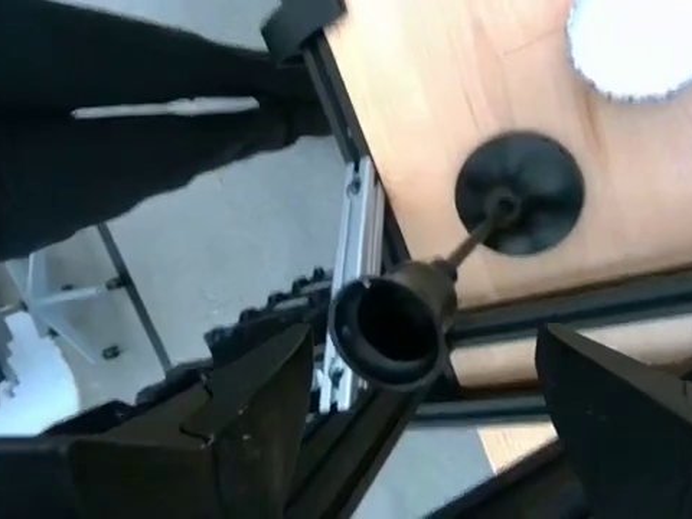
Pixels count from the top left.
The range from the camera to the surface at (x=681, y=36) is 16.7 cm.
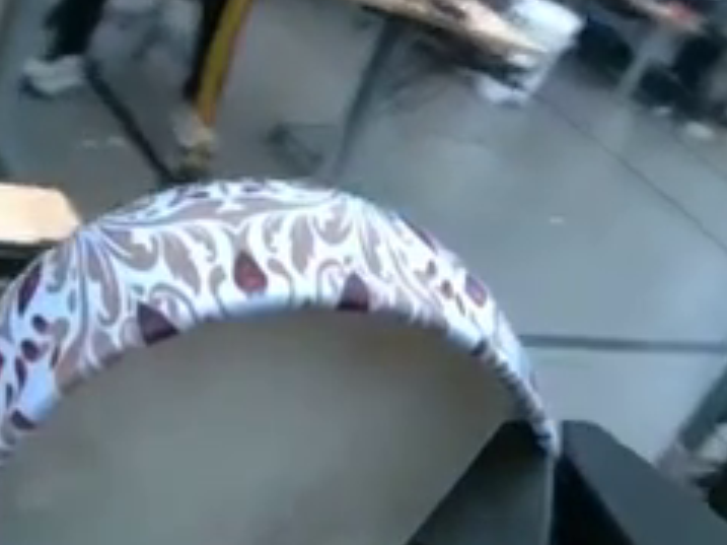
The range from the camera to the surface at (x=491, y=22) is 306.2 cm.
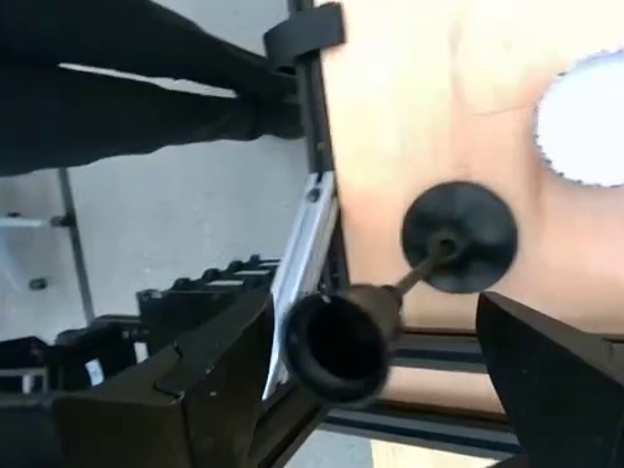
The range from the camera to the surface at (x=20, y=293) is 213.9 cm.
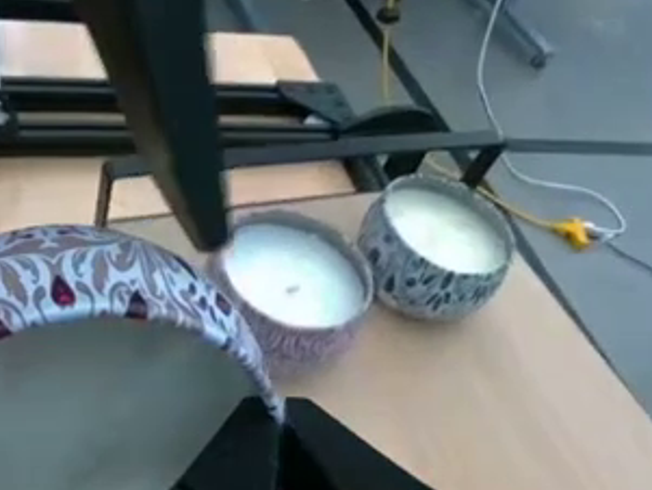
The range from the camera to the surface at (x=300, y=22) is 261.1 cm.
